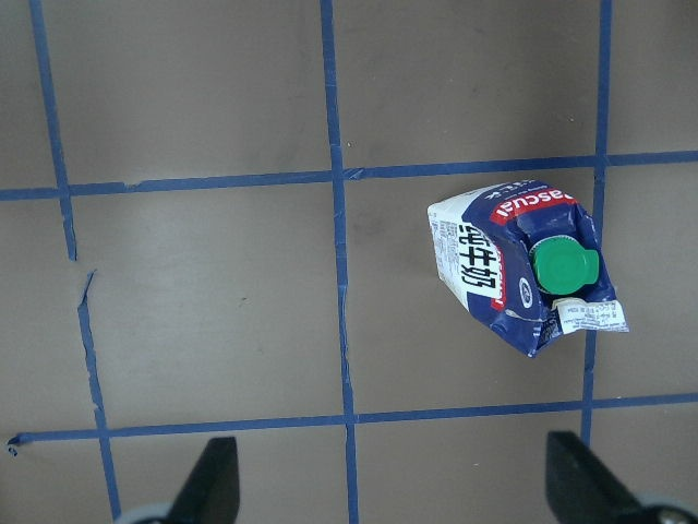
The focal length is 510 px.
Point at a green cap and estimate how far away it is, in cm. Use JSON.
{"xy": [565, 266], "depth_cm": 27.7}
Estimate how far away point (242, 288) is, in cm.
47.0
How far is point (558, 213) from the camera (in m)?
0.289
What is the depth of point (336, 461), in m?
0.510
